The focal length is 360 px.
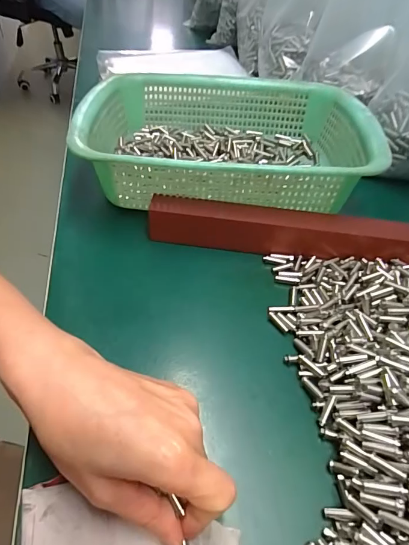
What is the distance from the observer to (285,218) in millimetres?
329

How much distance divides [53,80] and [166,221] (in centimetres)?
263.1

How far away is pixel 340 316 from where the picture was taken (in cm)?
28.9

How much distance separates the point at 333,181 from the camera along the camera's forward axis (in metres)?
0.328

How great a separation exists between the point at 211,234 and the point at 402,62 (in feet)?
1.024

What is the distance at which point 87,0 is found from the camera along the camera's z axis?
1.914 metres

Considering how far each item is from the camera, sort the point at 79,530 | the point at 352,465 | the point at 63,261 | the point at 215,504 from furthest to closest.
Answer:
the point at 63,261
the point at 352,465
the point at 79,530
the point at 215,504

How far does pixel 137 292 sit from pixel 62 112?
8.533ft

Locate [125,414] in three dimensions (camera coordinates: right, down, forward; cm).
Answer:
(-3.7, 6.7, 17.2)

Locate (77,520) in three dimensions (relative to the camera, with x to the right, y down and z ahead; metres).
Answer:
(-0.067, 0.131, 0.192)

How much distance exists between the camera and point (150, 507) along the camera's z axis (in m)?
0.181

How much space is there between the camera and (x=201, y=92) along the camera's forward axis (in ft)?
1.525

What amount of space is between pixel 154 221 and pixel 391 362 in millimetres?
222

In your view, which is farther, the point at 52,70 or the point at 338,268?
the point at 52,70

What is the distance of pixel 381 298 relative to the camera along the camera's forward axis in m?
0.289

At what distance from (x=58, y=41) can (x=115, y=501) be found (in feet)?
8.901

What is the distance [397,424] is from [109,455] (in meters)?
0.163

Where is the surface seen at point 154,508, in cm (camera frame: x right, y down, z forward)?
(-2.5, 11.9, 18.2)

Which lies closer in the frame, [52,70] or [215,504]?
[215,504]

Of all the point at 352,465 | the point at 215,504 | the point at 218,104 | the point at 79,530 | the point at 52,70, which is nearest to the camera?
the point at 215,504

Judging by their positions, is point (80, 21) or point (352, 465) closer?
point (352, 465)

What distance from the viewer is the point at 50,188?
190.6cm

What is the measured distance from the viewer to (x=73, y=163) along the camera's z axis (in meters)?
0.378
